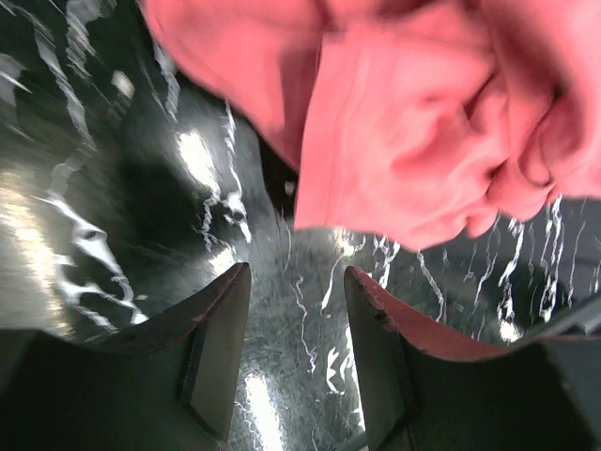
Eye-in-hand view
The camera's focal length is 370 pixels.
Query: Is point (234,99) farther from the camera than point (358,352)?
A: Yes B: No
Result: A
Query: depth from camera for point (492,107)
A: 44 mm B: 22 mm C: 176 mm D: 88 mm
Result: C
Query: the depth at point (45,256)?
A: 153 mm B: 73 mm
Result: A
Query: please estimate depth for point (201,425)
A: 640 mm B: 164 mm C: 325 mm D: 83 mm
Result: D
